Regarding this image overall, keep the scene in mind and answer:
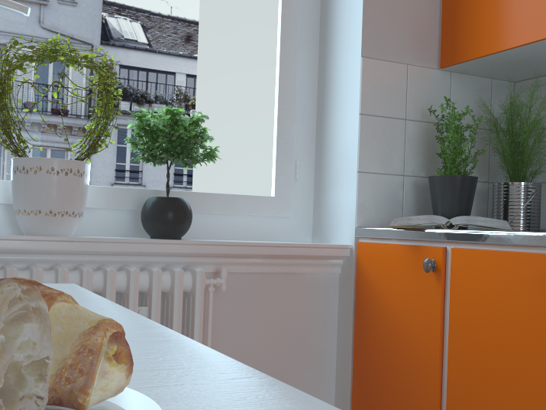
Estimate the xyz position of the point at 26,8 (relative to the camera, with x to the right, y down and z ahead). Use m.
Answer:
(-0.71, -0.56, 1.92)

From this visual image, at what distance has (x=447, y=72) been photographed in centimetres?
237

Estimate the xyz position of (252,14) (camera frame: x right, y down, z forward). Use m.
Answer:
(-0.07, -0.65, 2.32)

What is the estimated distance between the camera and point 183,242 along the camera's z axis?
1.94 meters

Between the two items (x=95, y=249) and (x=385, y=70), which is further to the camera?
(x=385, y=70)

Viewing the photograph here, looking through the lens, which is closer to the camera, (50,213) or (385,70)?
(50,213)

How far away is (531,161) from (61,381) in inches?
88.1

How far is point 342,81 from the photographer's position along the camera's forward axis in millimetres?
2305

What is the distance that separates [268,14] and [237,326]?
1068 millimetres

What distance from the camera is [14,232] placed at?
196 centimetres

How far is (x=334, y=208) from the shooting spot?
2309 mm

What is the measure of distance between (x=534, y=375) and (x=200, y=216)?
3.70 feet

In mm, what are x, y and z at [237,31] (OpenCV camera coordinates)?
(-122, -584, 2289)

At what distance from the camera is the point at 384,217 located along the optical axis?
2.25 meters

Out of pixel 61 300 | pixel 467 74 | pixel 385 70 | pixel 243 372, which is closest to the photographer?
pixel 61 300

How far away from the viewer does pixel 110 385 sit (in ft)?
0.85

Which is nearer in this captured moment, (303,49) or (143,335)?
(143,335)

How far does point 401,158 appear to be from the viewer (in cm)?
228

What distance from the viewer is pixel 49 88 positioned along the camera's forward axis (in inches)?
78.7

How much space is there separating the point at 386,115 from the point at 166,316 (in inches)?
38.3

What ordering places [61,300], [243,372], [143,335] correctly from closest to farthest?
[61,300]
[243,372]
[143,335]

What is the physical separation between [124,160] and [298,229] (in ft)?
2.22

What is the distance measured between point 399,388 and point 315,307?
392 mm
